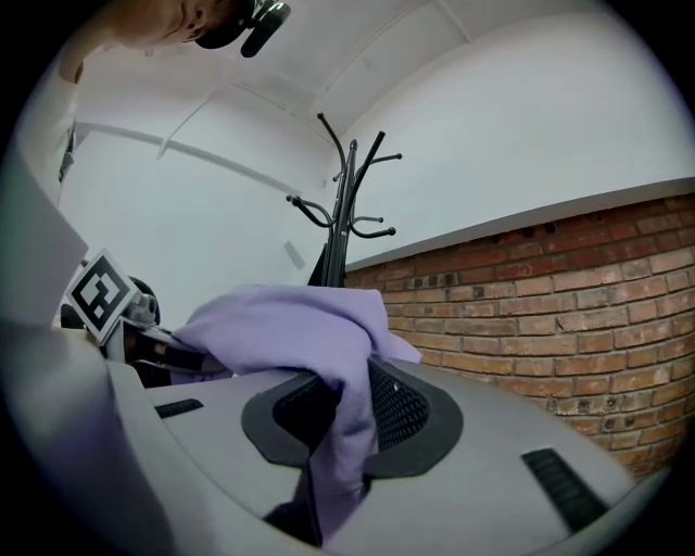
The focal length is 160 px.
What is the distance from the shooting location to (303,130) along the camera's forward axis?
4.434 feet

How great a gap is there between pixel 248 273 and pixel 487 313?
1288 millimetres

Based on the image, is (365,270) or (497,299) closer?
(497,299)

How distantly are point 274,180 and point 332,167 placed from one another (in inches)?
23.14

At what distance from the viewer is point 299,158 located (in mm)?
1301

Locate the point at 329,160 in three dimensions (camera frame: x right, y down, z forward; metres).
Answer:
(-0.247, -1.245, 1.515)

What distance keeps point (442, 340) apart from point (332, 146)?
6.814 feet

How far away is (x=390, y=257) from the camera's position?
711 millimetres

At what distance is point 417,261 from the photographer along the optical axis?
26.93 inches

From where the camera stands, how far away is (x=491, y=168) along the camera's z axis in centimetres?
35.3

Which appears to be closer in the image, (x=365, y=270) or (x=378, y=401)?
(x=378, y=401)

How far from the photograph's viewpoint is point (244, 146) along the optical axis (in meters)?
1.00

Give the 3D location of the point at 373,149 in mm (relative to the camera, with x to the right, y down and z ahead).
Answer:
(41, -263, 285)

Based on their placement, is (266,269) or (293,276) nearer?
(266,269)

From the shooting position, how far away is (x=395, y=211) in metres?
0.65

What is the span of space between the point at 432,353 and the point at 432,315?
0.14 m

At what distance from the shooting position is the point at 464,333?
469mm

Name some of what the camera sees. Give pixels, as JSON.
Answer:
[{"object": "cloth", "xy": [292, 325]}]
